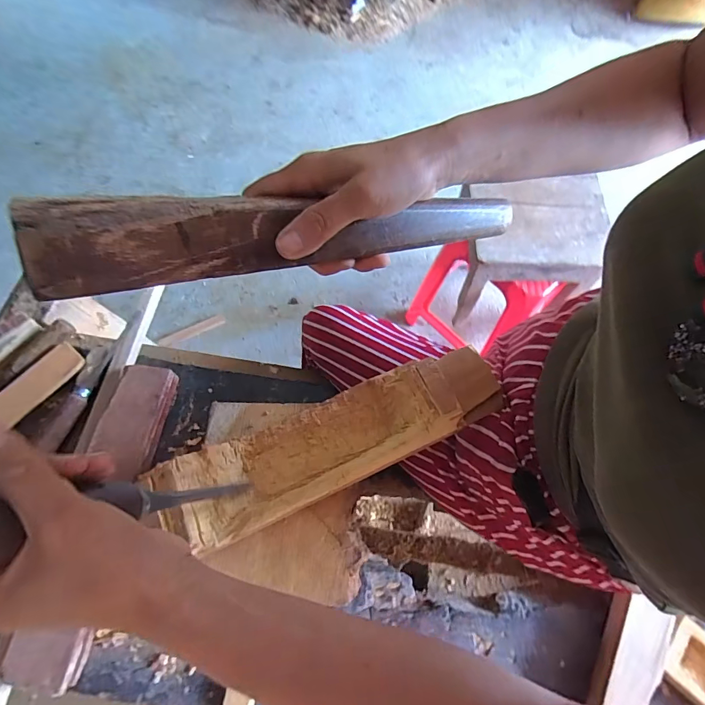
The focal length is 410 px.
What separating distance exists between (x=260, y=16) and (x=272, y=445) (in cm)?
227.6

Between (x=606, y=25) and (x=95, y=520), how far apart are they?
2728 millimetres

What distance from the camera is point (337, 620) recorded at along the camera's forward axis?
229 mm

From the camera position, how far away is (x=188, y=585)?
8.17 inches

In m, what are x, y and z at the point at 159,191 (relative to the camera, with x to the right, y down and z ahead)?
(-0.727, -0.606, 1.555)

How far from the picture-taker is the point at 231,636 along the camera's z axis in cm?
20.1

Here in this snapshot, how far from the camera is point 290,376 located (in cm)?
67.0

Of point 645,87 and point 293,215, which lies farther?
point 645,87

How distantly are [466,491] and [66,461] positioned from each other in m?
0.370

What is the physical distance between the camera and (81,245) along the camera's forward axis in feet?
0.666

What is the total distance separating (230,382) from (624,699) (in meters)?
0.589

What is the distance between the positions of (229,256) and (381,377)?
226mm

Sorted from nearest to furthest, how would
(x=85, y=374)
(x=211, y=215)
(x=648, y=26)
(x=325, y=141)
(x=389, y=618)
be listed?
(x=211, y=215) < (x=389, y=618) < (x=85, y=374) < (x=325, y=141) < (x=648, y=26)

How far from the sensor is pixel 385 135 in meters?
1.795

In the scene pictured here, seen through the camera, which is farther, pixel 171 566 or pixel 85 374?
pixel 85 374

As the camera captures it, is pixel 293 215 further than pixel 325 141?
No

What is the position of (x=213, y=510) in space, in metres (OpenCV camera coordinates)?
(-0.125, 0.143, 0.375)

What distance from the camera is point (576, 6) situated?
197.5 centimetres

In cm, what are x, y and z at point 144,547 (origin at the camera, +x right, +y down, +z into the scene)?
(-10.3, 9.6, 20.5)

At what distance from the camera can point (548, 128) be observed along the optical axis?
0.283 m

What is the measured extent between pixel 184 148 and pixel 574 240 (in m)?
1.490

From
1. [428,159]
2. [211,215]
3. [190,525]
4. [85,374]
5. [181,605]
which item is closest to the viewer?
[181,605]

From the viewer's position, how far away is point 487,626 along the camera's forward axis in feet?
1.600
